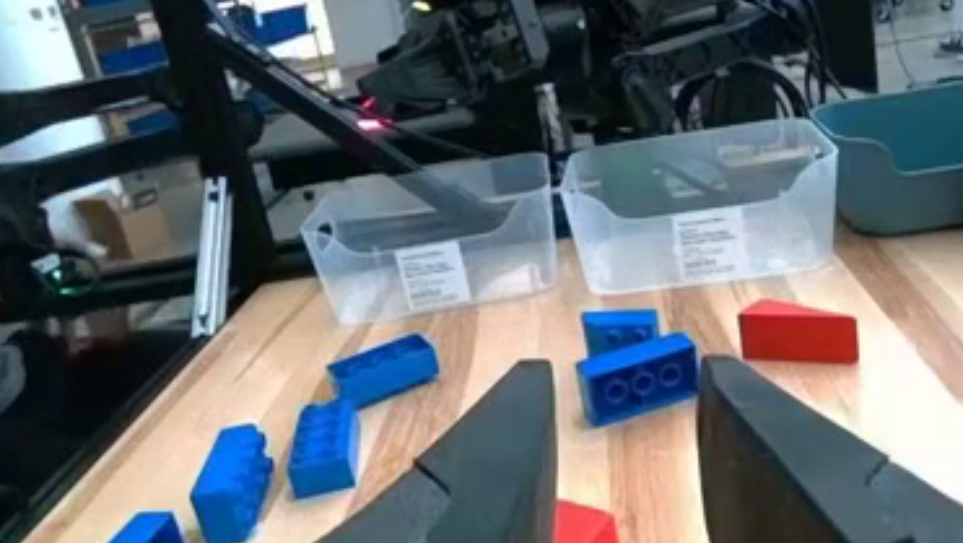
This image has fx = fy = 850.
For the shortest reach from an image edge to the red block at [790, 331], should the arm enter from the right or left edge?
Answer:
right
If I crop the image to keep only what lies right of the gripper, will the red block at [790, 331] still be in the crop?
Answer:
yes
